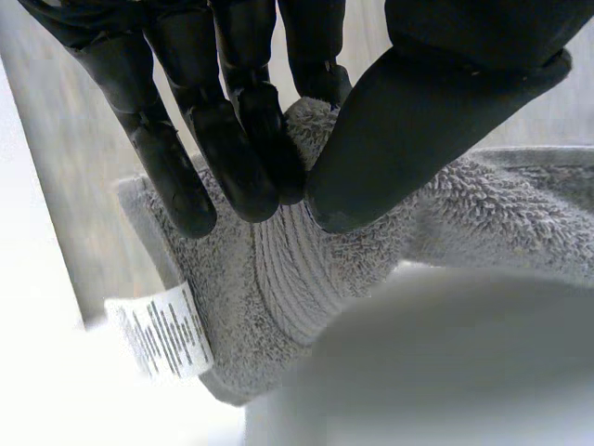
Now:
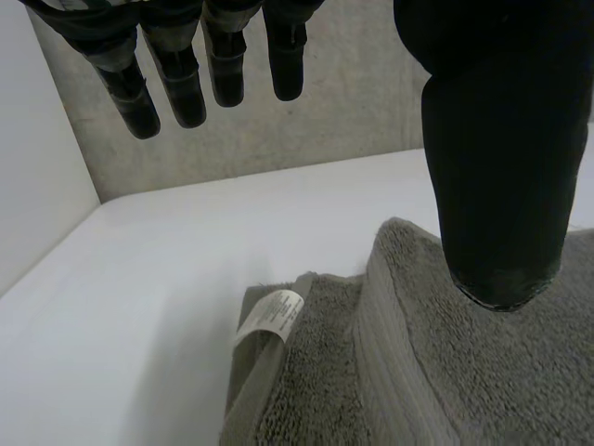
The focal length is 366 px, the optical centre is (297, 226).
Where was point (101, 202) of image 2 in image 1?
[86, 324]
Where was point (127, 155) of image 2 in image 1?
[116, 273]
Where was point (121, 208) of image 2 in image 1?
[105, 331]
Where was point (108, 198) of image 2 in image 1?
[93, 320]
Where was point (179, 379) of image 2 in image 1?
out of view
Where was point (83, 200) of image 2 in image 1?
[66, 324]
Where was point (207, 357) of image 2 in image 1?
out of view
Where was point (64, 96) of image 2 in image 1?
[55, 219]
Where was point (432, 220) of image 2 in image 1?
hidden
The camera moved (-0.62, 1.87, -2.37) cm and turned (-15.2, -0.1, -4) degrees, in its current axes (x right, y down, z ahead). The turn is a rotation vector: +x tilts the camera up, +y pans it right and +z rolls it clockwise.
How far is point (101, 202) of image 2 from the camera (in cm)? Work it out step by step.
Match in image 1: (86, 324)
Lens distortion: small
With the camera's turn undone = (86, 324) rotated by (15.2, 0.1, 4) degrees = (90, 210)
Parallax in x = 90 - 101 = -11 px
Pixels from centre = 90 - 297 = -207 px
Depth = (focal length · move right - pixels from centre · move ahead) / parallax = (366 · (-0.62) - (-207) · (-2.37)) / (-11) = (-226.92 - 490.59) / (-11) = -717.51 / (-11) = 65.2 cm
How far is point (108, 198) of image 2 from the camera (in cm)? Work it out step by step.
Match in image 1: (93, 320)
Lens distortion: small
With the camera's turn undone = (93, 320) rotated by (15.2, 0.1, 4) degrees = (97, 207)
Parallax in x = 97 - 108 = -11 px
Pixels from centre = 97 - 297 = -200 px
Depth = (focal length · move right - pixels from centre · move ahead) / parallax = (366 · (-0.62) - (-200) · (-2.37)) / (-11) = (-226.92 - 474) / (-11) = -700.92 / (-11) = 63.7 cm
